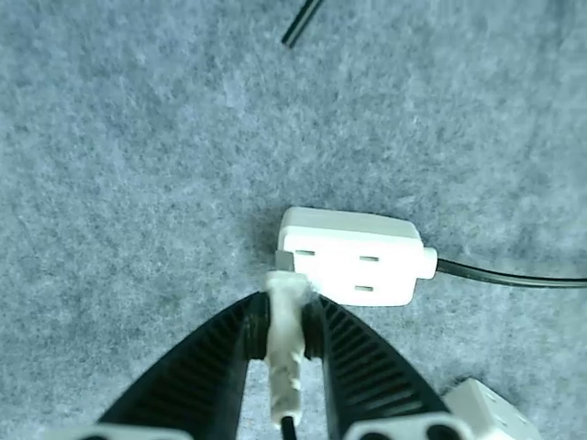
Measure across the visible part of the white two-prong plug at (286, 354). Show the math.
Real size ≈ 4.2 cm
Opposite edges: (286, 416), (288, 271)
Size in the image = sqrt((288 - 286)^2 + (416 - 271)^2) = 145 px
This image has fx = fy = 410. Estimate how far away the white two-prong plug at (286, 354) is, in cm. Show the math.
Depth = focal length * real size / size in the image = 410 * 4.2 / 145 = 11.9 cm
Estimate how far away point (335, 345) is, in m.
0.105
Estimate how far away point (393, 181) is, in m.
0.151
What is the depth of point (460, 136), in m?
0.144
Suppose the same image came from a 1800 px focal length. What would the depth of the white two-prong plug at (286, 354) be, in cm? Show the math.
Depth = focal length * real size / size in the image = 1800 * 4.2 / 145 = 52.1 cm
